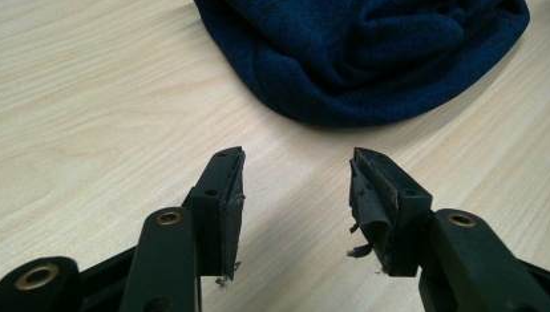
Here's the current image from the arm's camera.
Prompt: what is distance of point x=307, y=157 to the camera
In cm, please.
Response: 15.2 centimeters

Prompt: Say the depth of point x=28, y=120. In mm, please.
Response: 152 millimeters

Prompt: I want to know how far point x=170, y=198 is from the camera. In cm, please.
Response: 13.4 centimeters

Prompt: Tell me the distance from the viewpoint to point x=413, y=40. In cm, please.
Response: 14.9 centimeters

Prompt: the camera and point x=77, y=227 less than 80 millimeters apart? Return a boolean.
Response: False

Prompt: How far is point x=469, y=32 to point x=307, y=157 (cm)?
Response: 15.3 centimeters

